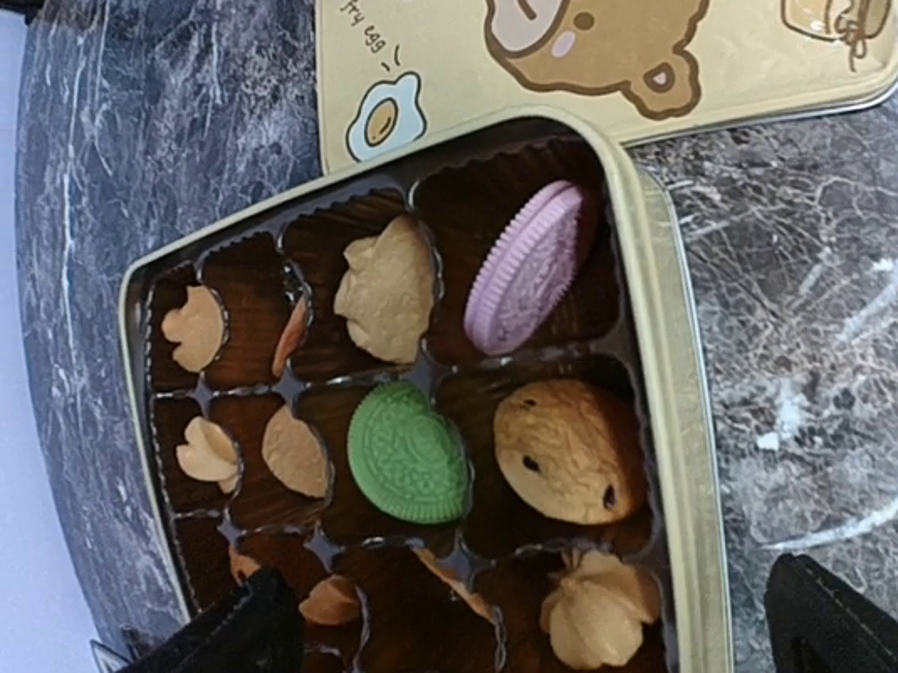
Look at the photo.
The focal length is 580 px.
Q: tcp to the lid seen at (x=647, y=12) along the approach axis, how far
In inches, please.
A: 3.8 inches.
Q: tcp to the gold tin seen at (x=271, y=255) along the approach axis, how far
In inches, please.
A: 3.2 inches.
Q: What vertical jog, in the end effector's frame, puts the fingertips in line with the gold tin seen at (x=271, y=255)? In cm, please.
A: Up 3.5 centimetres.
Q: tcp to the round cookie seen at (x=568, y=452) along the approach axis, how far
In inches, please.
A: 1.3 inches.
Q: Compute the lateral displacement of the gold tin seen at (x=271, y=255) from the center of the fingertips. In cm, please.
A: Left 7.5 centimetres.
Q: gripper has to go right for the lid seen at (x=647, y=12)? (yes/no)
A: Yes.
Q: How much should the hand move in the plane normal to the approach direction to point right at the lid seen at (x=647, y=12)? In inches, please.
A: Right 1.2 inches, up 3.9 inches.
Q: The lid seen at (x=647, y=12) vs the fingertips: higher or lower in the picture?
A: Higher.
